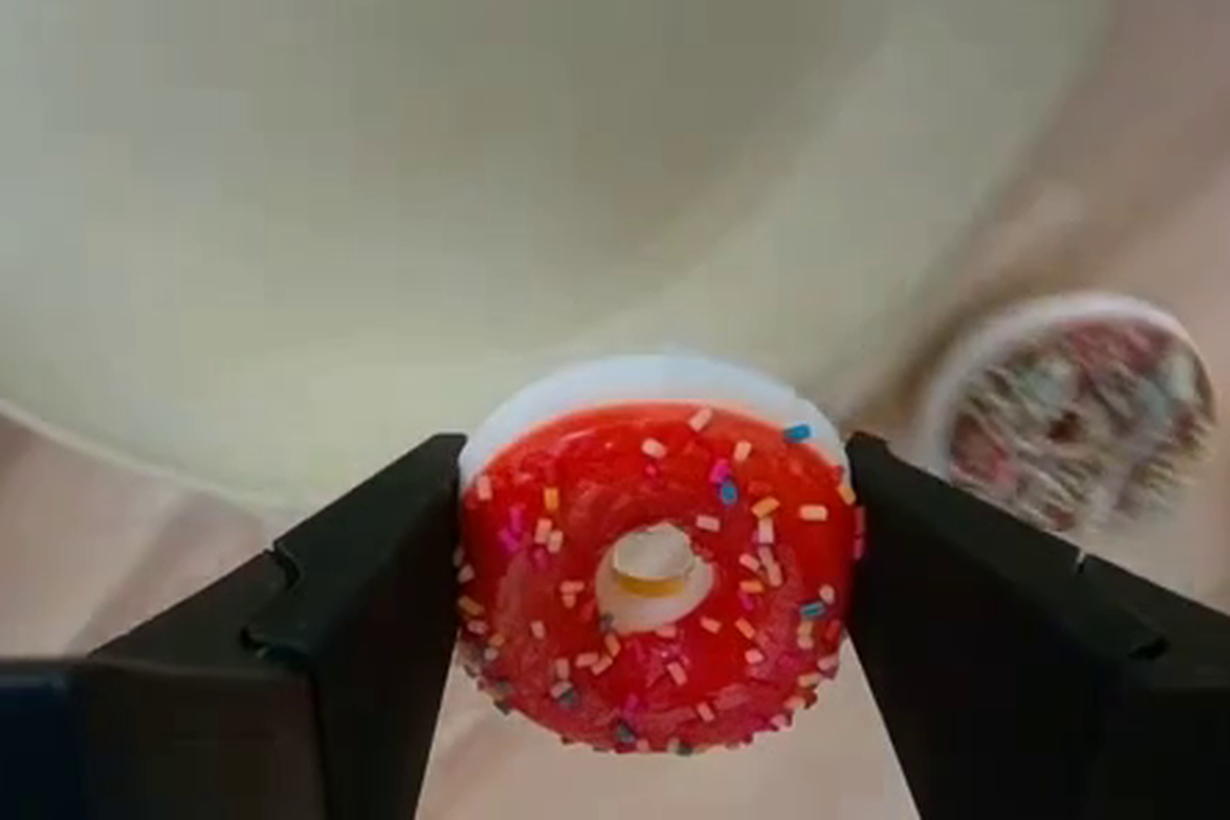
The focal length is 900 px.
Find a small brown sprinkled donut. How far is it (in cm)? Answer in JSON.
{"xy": [1073, 411], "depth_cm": 15.4}
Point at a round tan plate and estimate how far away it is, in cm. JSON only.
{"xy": [383, 101], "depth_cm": 14.4}
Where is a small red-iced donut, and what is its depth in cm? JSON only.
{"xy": [655, 569], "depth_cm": 9.8}
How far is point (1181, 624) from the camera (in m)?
0.064
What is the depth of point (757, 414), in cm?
9.0
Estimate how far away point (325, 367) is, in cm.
15.5
